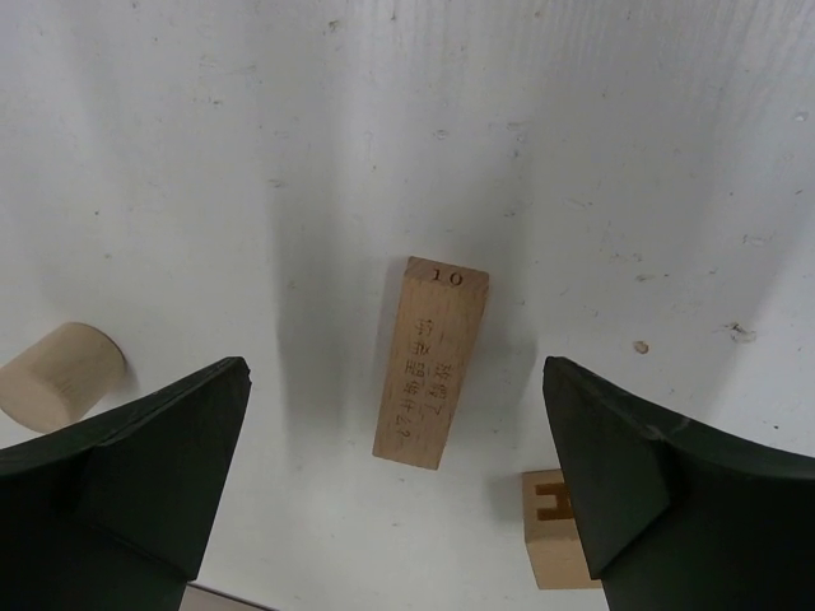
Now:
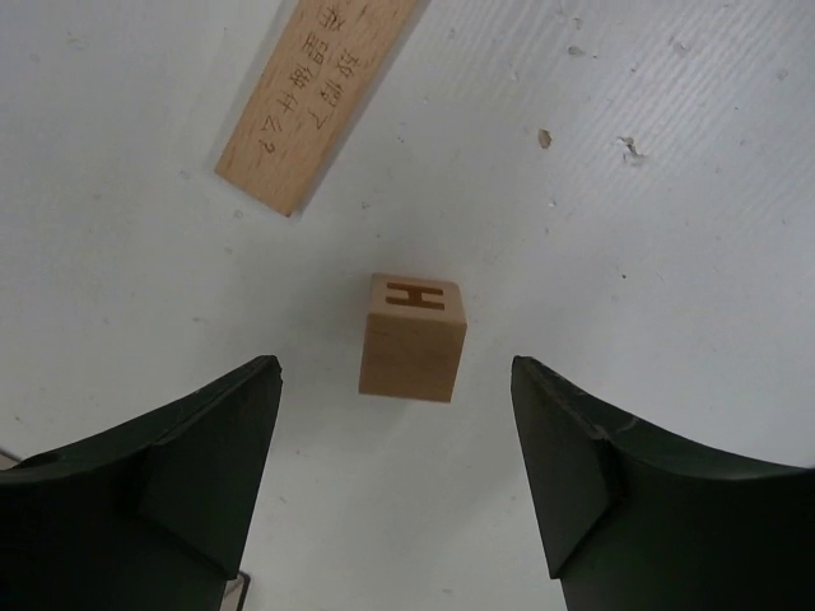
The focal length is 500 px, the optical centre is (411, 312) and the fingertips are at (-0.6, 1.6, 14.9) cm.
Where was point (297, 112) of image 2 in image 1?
[417, 408]
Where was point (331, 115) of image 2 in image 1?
[444, 403]
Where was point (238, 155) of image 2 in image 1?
[385, 442]
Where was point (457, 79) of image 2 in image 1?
[540, 330]
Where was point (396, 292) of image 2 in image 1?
[545, 499]
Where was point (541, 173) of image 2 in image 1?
[650, 372]
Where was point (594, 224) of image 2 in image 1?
[722, 395]
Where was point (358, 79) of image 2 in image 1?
[455, 377]
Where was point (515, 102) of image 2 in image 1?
[600, 330]
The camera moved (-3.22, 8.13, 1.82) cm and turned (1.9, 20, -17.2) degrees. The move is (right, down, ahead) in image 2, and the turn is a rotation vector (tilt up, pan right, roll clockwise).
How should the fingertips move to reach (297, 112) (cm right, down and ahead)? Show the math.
Same point in image 1: (417, 408)
Lens distortion: small
With the camera's turn undone = (417, 408) rotated by (-1.9, -20, 17.2) degrees = (203, 402)
Shift in y = 402 - 112 = 290 px
Pixels from centre = 402 - 312 = 90 px
Depth = (focal length * move down - pixels from centre * move ahead) / shift = (500 * 8.13 - 90 * 1.82) / 290 = (4065 - 163.8) / 290 = 3901.2 / 290 = 13.5 cm
Right of the camera = (x - centre x) * depth / focal length = (297 - 411) * 13.5 / 500 = -3.1 cm
Down from the camera = (y - centre y) * depth / focal length = (112 - 312) * 13.5 / 500 = -5.4 cm
Offset = (right, down, depth) - fingertips = (-3.1, -5.4, 13.5) - (-0.6, 1.6, 14.9) = (-2.5, -7.0, -1.4) cm
Between the fingers? no
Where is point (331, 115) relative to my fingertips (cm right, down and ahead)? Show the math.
Same point in image 1: (444, 403)
Lens distortion: small
With the camera's turn undone = (444, 403) rotated by (-1.9, -20, 17.2) degrees = (234, 404)
Shift in y = 404 - 115 = 289 px
Pixels from centre = 404 - 312 = 92 px
Depth = (focal length * move down - pixels from centre * move ahead) / shift = (500 * 8.13 - 92 * 1.82) / 289 = (4065 - 167.44) / 289 = 3897.56 / 289 = 13.5 cm
Right of the camera = (x - centre x) * depth / focal length = (331 - 411) * 13.5 / 500 = -2.2 cm
Down from the camera = (y - centre y) * depth / focal length = (115 - 312) * 13.5 / 500 = -5.3 cm
Offset = (right, down, depth) - fingertips = (-2.2, -5.3, 13.5) - (-0.6, 1.6, 14.9) = (-1.6, -6.9, -1.4) cm
Between the fingers? no
